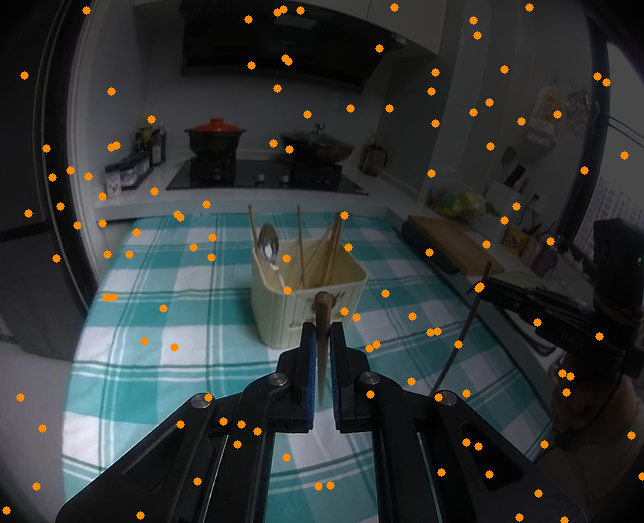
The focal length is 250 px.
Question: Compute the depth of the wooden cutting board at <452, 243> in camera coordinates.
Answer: About 668 millimetres.

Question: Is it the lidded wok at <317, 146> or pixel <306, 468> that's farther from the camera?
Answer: Probably the lidded wok at <317, 146>.

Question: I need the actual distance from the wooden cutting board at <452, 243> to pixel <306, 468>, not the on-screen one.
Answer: That's roughly 680 millimetres.

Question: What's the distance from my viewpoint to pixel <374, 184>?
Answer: That's 1112 millimetres.

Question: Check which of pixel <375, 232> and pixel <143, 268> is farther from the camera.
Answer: Pixel <375, 232> is more distant.

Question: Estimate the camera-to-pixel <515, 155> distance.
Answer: I'd say 762 millimetres.

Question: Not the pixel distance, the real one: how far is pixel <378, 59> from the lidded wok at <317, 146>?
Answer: Roughly 572 millimetres.

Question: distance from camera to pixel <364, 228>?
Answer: 798 millimetres, roughly.

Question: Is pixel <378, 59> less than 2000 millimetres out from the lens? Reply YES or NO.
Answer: YES.

